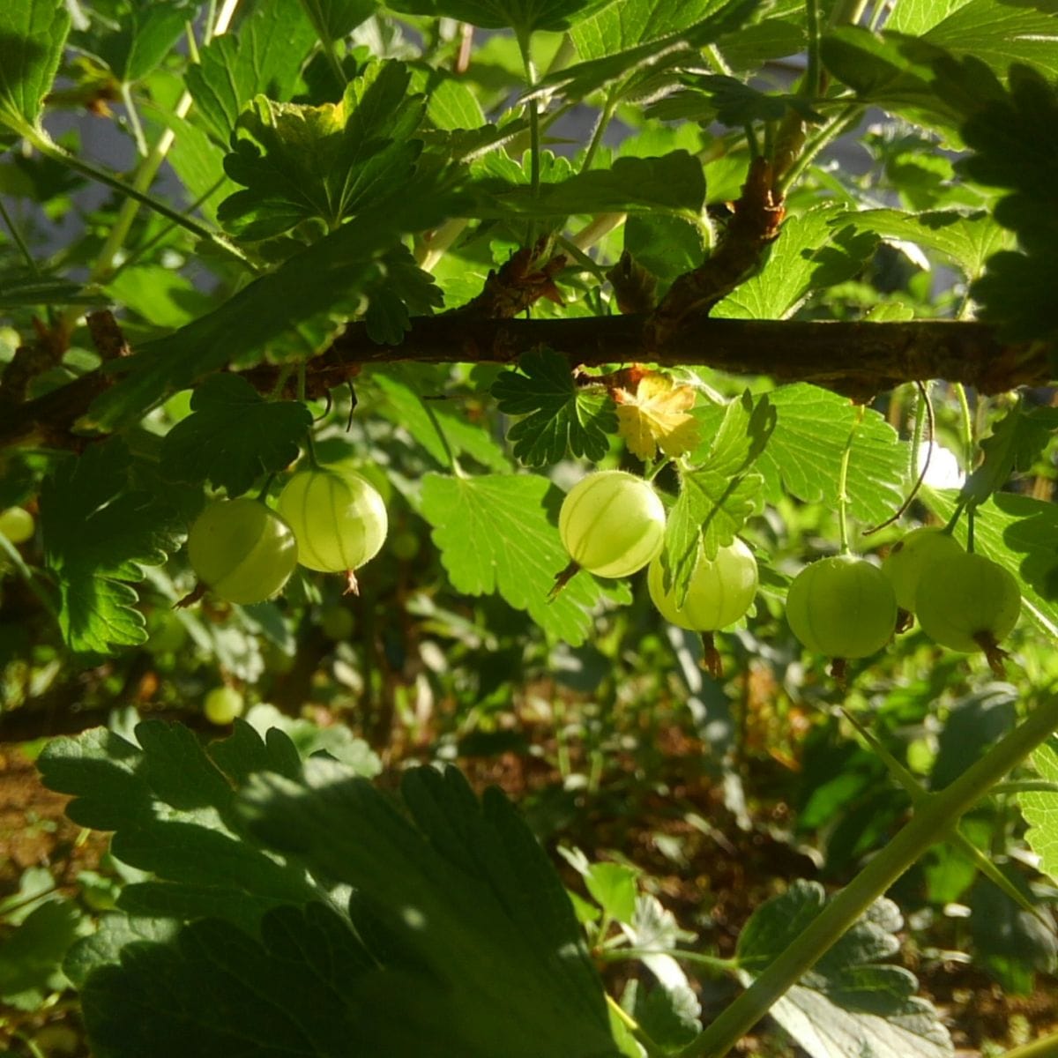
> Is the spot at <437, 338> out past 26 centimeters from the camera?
nope
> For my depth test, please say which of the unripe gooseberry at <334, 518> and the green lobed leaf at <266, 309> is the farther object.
the unripe gooseberry
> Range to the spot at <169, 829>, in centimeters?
18.3 centimeters
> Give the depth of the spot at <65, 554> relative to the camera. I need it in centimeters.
21.5 centimeters
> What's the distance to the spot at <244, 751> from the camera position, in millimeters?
197 millimeters
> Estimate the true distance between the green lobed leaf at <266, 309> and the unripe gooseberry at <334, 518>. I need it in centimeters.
5.3 centimeters
